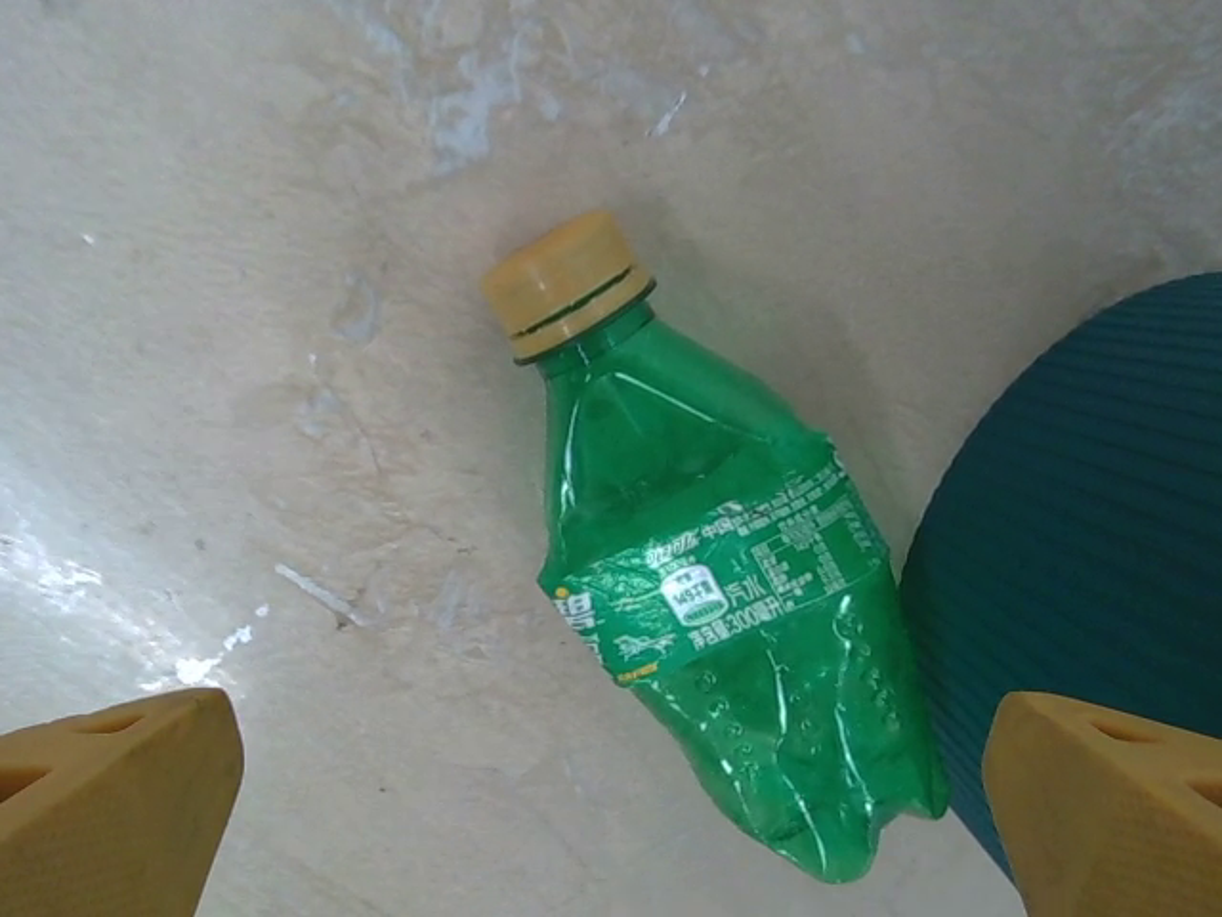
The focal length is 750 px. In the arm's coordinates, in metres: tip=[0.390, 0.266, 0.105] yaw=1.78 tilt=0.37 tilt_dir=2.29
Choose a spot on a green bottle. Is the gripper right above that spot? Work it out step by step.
Green bottle: pixel (718, 568)
Spot straight below the gripper: (490, 497)
Error right in the image ≈ 0.040 m
Error up in the image ≈ -0.006 m
Image right, in the arm's axes = (cos(yaw), sin(yaw)) = (cos(1.78), sin(1.78)) = (-0.208, 0.978)
Image up, in the arm's axes = (-sin(yaw), cos(yaw)) = (-0.978, -0.208)
Move = error right × image right + error up × image up = 0.040 × (-0.208, 0.978) + (-0.006) × (-0.978, -0.208) = (-0.002, 0.040) m
New position = tip + move = (0.390, 0.266) + (-0.002, 0.040) = (0.388, 0.306) m
Length of the move = √((-0.002)² + 0.040²) = 0.040 m
Lined up (within 0.02 m)? 0.040 ≥ 0.02, so no
